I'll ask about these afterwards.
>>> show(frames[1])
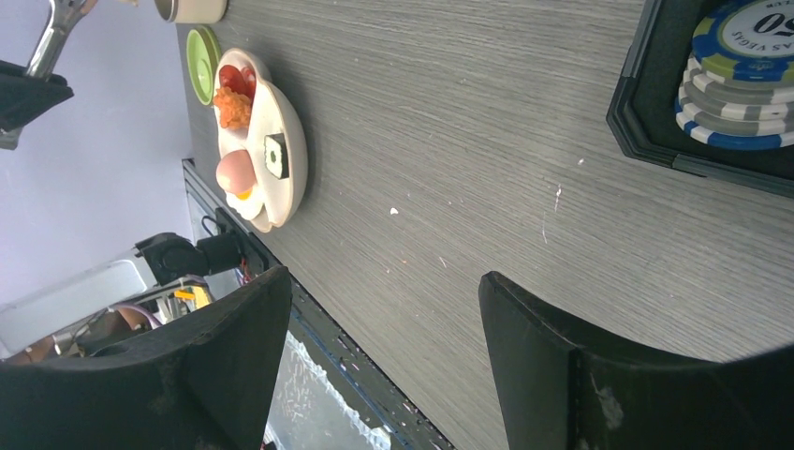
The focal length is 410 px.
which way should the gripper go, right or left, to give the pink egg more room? right
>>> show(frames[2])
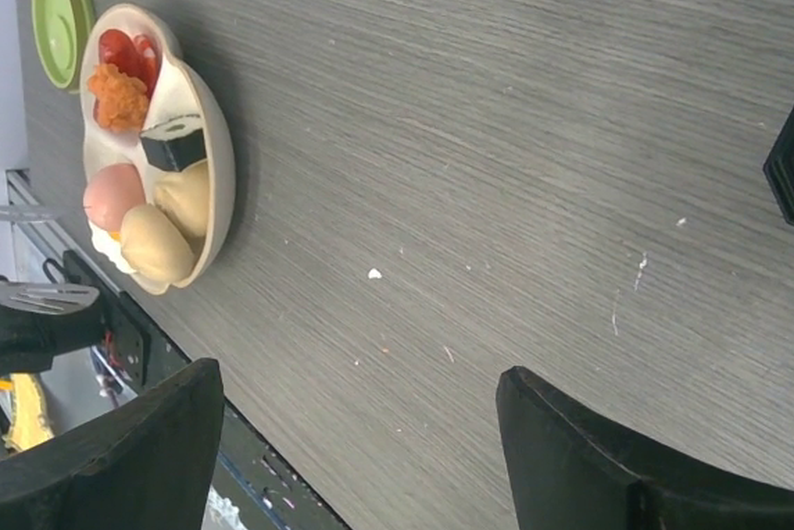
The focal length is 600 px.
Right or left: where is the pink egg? left
